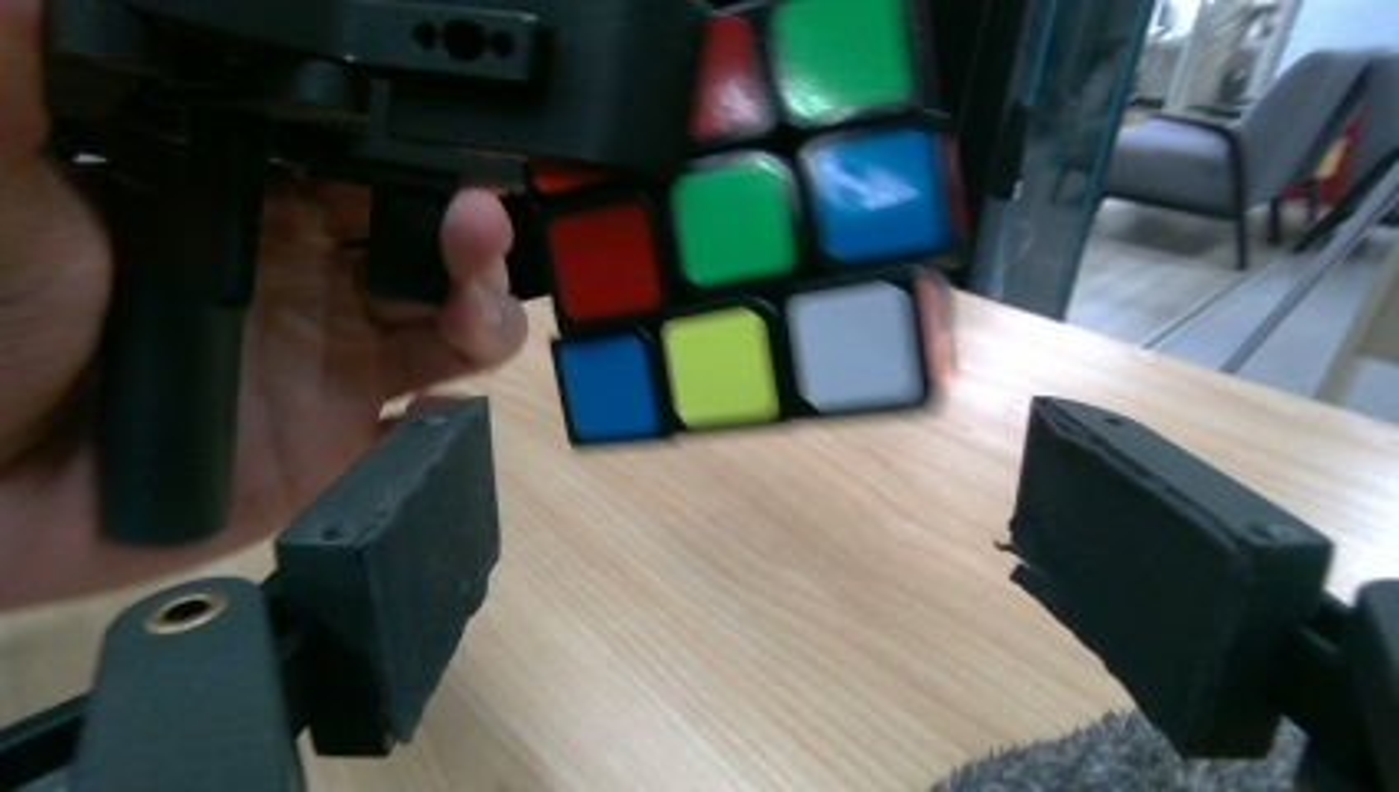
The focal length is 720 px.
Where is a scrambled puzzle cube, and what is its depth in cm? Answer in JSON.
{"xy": [737, 272], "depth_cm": 7.6}
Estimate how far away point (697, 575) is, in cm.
27.6
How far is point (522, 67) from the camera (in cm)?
7.0
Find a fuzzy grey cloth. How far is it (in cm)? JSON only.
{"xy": [1113, 757], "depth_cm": 18.5}
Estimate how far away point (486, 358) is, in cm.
17.0
